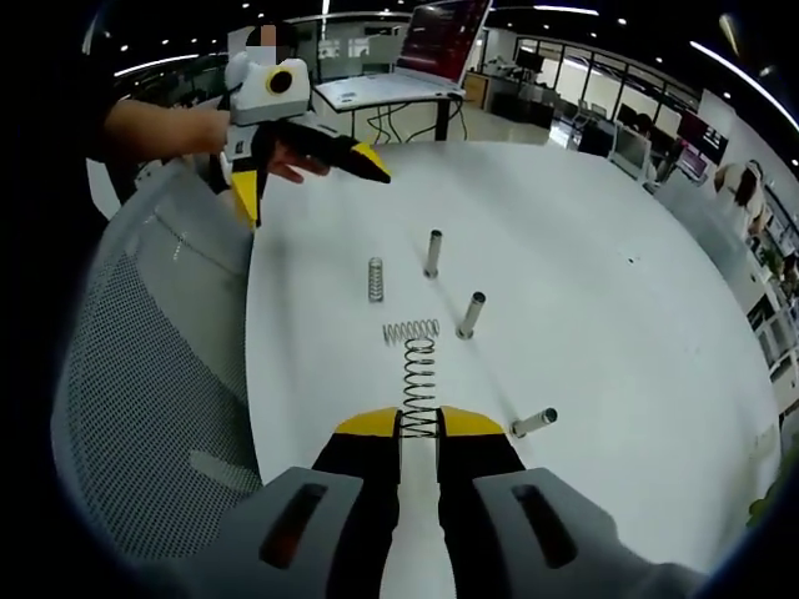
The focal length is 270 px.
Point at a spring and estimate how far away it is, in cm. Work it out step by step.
Position in the image: (415, 330)
Edges: (383, 334), (439, 326)
Apparent size = √((439 − 383)² + (334 − 326)²) = 57 px
True size ≈ 5.4 cm
Depth = focal length × true size / apparent size = 270 × 5.4 / 57 = 25.6 cm
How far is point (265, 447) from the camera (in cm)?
17.1
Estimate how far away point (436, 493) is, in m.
0.16
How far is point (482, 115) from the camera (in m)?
3.82
